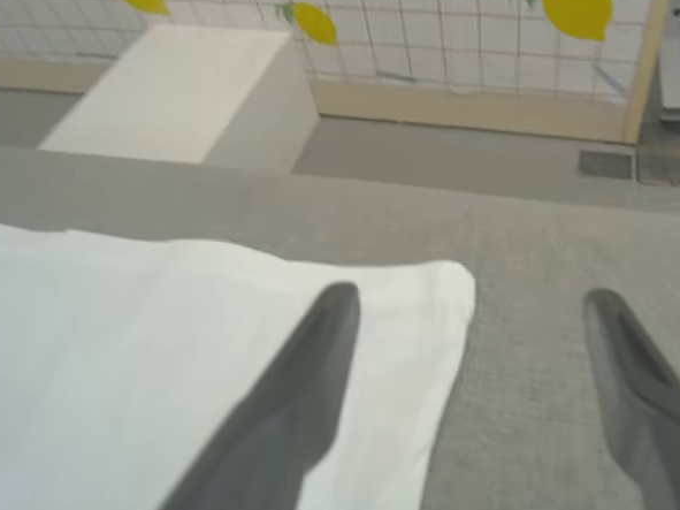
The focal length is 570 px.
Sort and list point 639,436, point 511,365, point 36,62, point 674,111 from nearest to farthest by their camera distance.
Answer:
point 639,436, point 511,365, point 674,111, point 36,62

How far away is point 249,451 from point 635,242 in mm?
222

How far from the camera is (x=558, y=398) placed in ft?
0.611

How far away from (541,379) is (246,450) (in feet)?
0.475

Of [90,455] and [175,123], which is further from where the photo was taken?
[175,123]

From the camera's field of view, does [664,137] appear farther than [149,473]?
Yes

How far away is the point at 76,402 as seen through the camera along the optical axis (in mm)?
227

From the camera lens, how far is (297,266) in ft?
0.813

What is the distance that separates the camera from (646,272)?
21.6cm

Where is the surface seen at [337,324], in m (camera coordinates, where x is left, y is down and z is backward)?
(0.000, 0.012, -0.099)

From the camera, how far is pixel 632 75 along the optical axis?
64.5 cm

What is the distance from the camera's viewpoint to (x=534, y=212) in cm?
26.7

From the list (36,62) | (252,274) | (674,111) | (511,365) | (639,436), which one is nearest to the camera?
(639,436)

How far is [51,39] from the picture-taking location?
3.248 feet

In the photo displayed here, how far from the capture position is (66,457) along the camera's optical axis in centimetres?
21.3

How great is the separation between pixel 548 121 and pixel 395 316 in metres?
0.627

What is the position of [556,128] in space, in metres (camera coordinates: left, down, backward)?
(-0.300, -0.177, -0.751)

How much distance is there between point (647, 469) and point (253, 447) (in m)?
0.053

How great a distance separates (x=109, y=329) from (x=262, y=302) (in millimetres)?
61

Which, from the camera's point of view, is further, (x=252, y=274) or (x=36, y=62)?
(x=36, y=62)

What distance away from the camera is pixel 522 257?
237 mm

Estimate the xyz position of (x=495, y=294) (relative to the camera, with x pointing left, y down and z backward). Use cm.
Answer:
(-6.3, 1.6, -22.3)

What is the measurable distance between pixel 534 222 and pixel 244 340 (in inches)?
5.49
